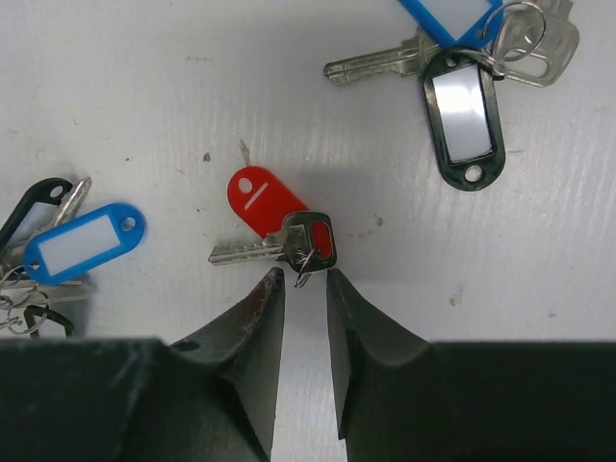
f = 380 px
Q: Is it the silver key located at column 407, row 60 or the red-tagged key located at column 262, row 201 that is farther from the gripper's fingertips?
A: silver key
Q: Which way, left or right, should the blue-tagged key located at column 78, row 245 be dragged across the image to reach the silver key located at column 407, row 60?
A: right
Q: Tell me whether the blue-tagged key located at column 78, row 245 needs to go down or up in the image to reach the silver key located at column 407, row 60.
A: up
